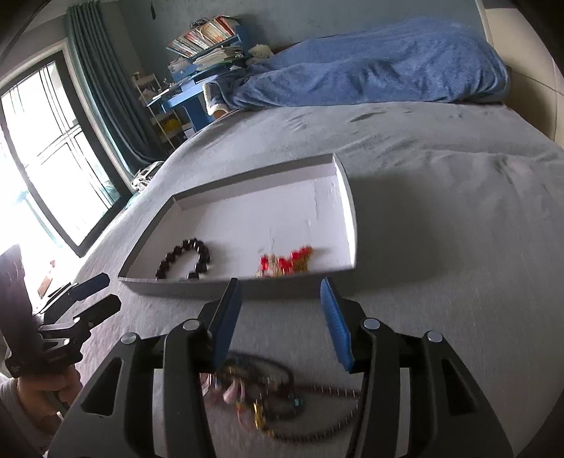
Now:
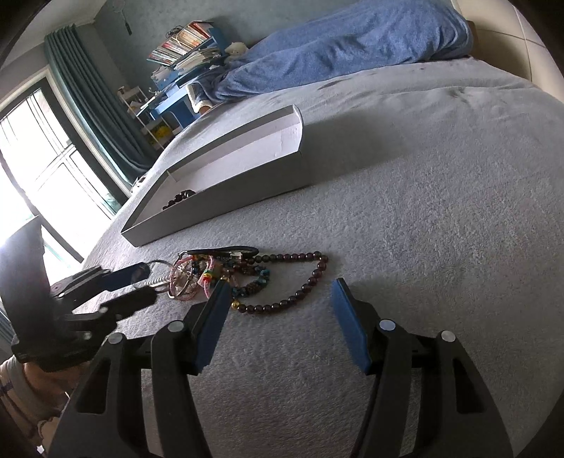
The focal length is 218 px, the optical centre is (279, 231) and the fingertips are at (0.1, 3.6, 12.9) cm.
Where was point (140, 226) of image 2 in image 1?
[141, 282]
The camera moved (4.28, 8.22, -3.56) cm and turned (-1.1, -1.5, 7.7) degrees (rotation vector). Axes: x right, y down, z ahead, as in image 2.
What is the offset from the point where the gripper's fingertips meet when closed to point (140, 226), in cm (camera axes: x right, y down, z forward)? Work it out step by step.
Same point in image 1: (141, 282)
Lens distortion: too large to triangulate
Depth ≈ 25.0 cm
Right of the camera ≈ -18.8 cm
Down from the camera ≈ -0.6 cm
From the fingertips = (right, down, depth) − fingertips = (-18.8, -0.6, 25.0) − (0.1, 3.6, 12.9) = (-18.9, -4.2, 12.1) cm
Would the fingertips close on that exact spot? no
